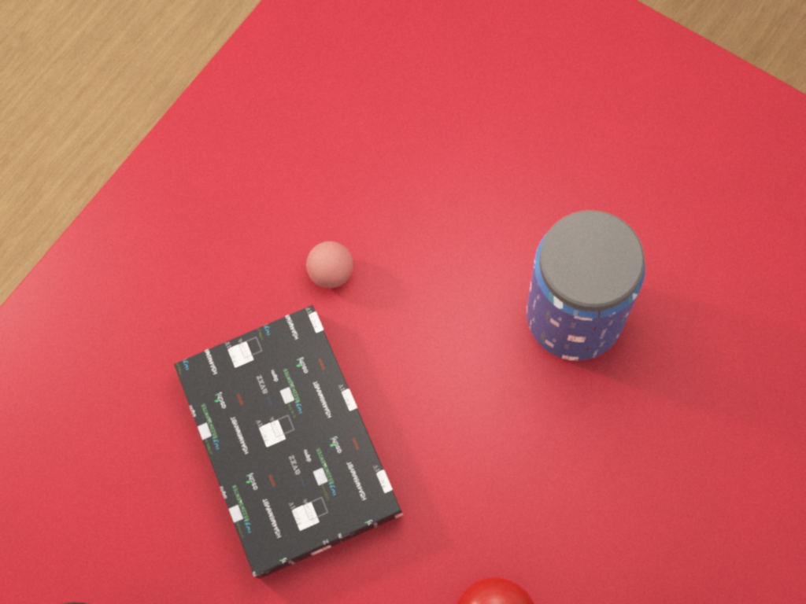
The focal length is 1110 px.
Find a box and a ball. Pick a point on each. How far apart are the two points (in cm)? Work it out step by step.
Box: pixel (286, 442), depth: about 96.0 cm
Ball: pixel (329, 264), depth: about 99.6 cm
Difference in the image plane: about 15.9 cm
Depth difference = 99.6 - 96.0 = 3.6 cm
Total distance = sqrt(difference in the image plane^2 + depth difference^2) = sqrt(15.9^2 + 3.6^2) = 16.3 cm
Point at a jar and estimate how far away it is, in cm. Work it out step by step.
Pixel: (584, 284)
Edge pixels: (534, 263), (632, 306)
Apparent size = sqrt((632 - 534)^2 + (306 - 263)^2) = 107 px
Physical size: about 8.4 cm
Depth = focal length * physical size / apparent size = 1110 * 8.4 / 107 = 87.1 cm
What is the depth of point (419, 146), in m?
1.074
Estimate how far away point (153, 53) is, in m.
2.210
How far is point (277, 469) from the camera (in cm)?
95.3
